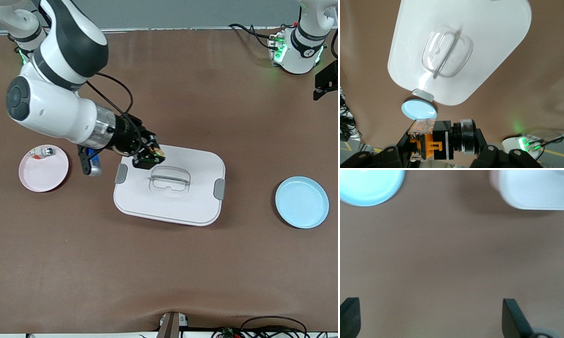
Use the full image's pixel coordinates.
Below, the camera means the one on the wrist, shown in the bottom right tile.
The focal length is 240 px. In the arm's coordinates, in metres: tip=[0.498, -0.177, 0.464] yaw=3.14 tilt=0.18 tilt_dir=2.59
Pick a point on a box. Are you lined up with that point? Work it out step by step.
Box: pixel (537, 181)
Going straight down, the gripper lands at: (413, 213)
Gap right in the picture: about 0.251 m
Gap up in the picture: about 0.078 m
Picture right, in the arm's axes = (cos(yaw), sin(yaw)) = (cos(3.14), sin(3.14)) = (-1.000, 0.002)
Picture up, in the arm's axes = (-sin(yaw), cos(yaw)) = (-0.002, -1.000)
Move = gap right * picture right + gap up * picture up = 0.251 * (-1.000, 0.002) + 0.078 * (-0.002, -1.000) = (-0.251, -0.077) m
New position = tip + move = (0.498, -0.177) + (-0.251, -0.077) = (0.247, -0.254) m
Length of the move = sqrt((-0.251)^2 + (-0.077)^2) = 0.263 m
Lined up (within 0.02 m)? 0.263 >= 0.02, so no
